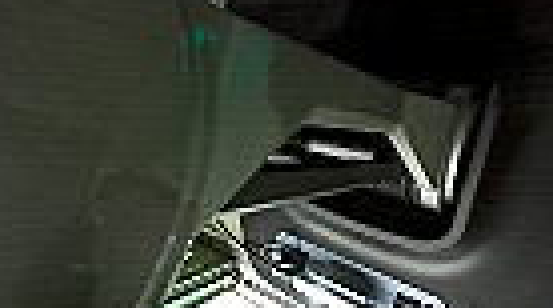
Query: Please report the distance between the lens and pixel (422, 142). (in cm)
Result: 26.7
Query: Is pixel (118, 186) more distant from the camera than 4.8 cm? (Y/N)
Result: Y
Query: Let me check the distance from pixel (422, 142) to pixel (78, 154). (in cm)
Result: 24.9
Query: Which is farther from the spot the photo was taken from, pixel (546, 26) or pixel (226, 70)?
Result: pixel (546, 26)
